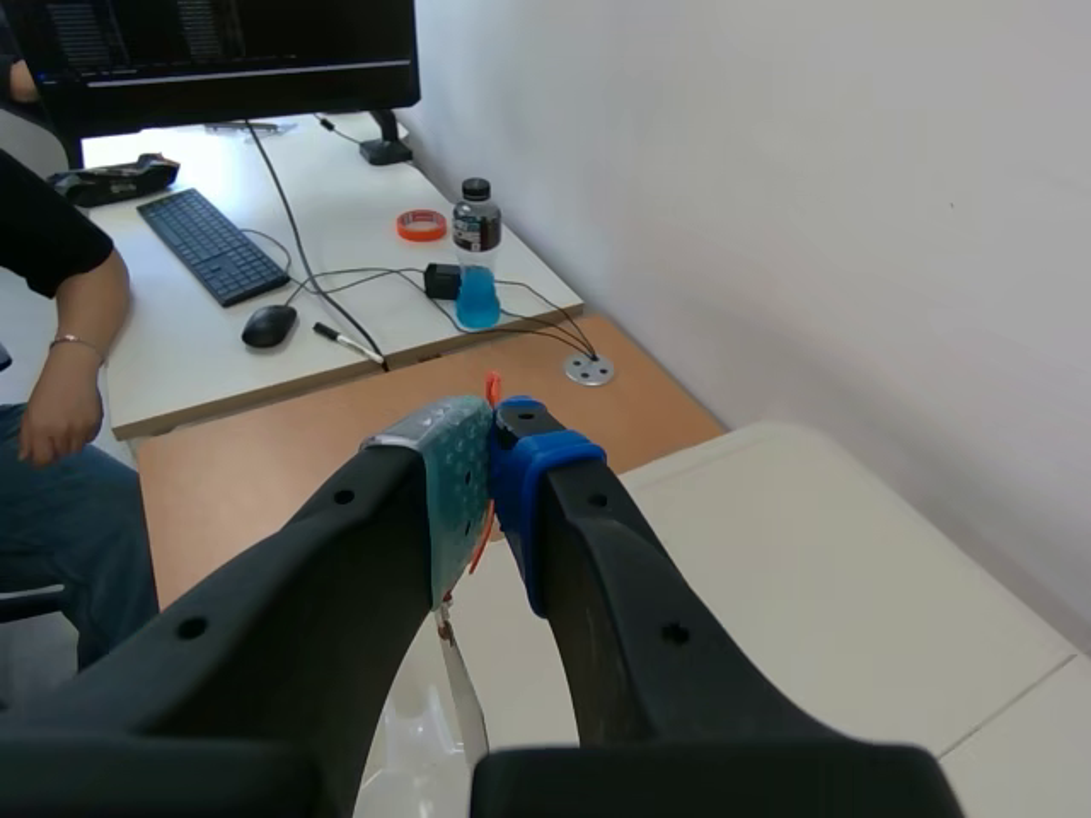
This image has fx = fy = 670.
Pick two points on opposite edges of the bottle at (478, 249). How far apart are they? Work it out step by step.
Actual size ≈ 22.6 cm
Endpoints: (478, 179), (478, 328)
Size in pixels = 328 - 179 = 149 px
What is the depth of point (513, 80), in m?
1.13
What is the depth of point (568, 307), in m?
1.09
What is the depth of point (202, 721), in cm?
5.8
